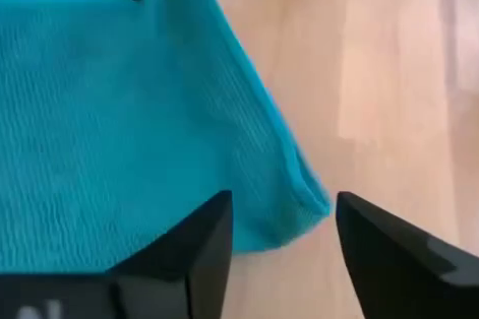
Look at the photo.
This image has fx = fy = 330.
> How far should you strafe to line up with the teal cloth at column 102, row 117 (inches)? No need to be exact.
left by 3 in
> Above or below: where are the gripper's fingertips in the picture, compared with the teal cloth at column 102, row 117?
below
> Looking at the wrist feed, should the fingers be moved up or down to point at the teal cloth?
up
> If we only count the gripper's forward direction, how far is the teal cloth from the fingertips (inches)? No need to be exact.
2 in
